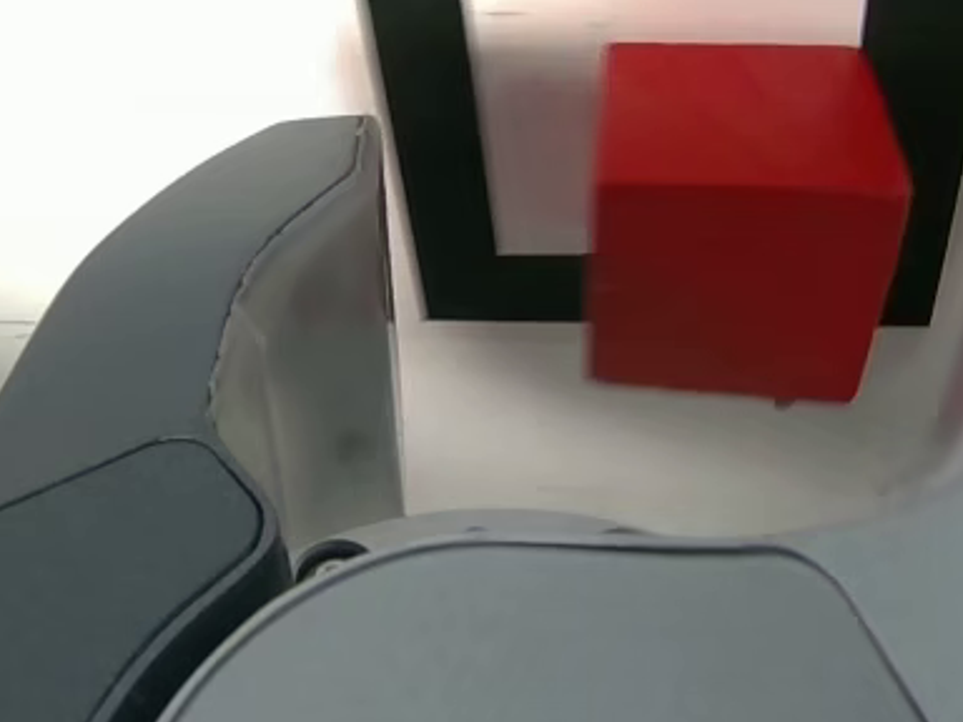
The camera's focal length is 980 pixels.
Would you mind estimating how wide the red cube near [738, 229] is (cm)?

4.0

the depth at the red cube near [738, 229] (cm)?

13.1

